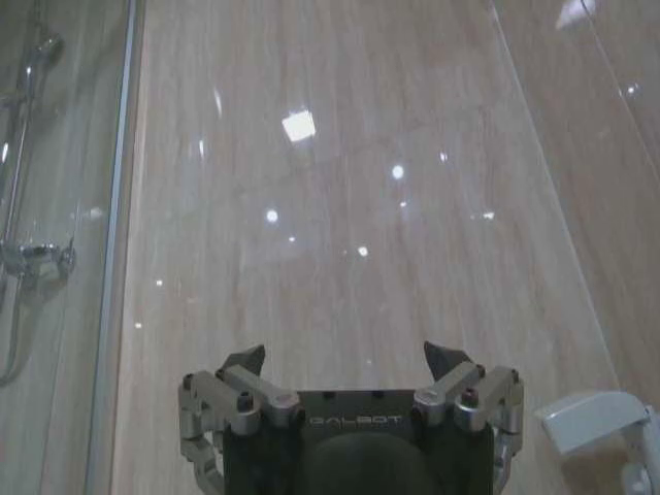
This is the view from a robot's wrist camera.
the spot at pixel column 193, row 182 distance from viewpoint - 0.934 metres.
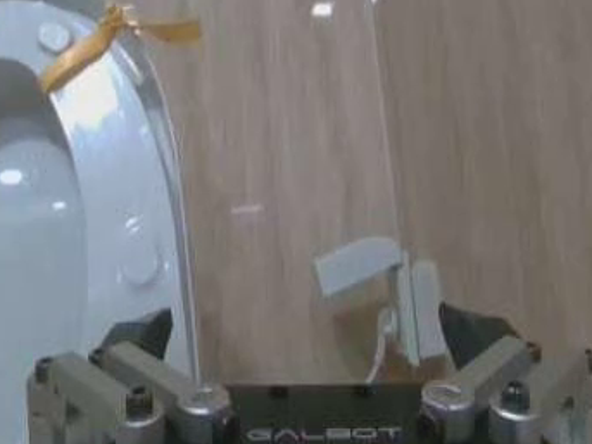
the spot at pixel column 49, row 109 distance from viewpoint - 0.553 metres.
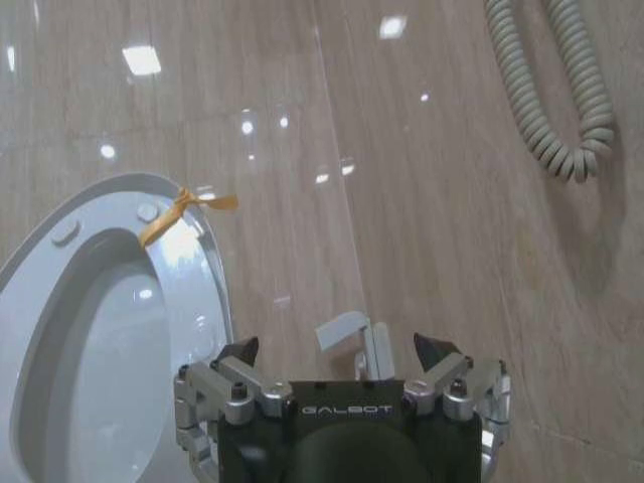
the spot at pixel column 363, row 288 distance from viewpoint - 0.854 metres.
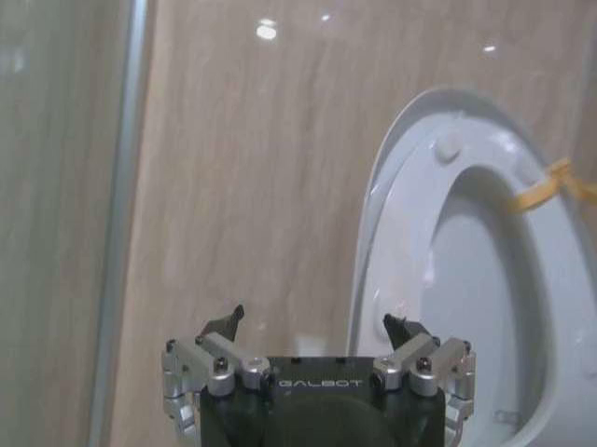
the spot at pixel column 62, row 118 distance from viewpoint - 0.580 metres.
